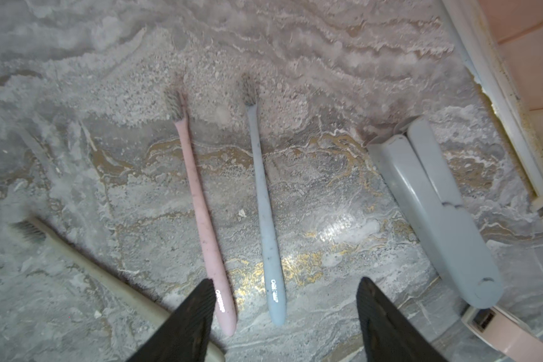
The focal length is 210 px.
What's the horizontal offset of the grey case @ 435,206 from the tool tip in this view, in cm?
right: 10.5 centimeters
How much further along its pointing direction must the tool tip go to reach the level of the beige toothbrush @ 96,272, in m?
around 0.049 meters
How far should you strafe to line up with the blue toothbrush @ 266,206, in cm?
left: 1.8 centimeters
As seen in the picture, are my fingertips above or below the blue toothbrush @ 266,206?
below
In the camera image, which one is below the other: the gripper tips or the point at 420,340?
the point at 420,340
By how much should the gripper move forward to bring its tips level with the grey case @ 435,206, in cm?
around 6.3 centimeters
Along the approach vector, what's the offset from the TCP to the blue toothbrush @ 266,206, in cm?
around 7.3 centimeters
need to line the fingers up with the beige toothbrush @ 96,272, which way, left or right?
left
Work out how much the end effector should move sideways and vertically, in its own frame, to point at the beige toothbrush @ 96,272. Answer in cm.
left: 14.9 centimeters / down: 5.0 centimeters
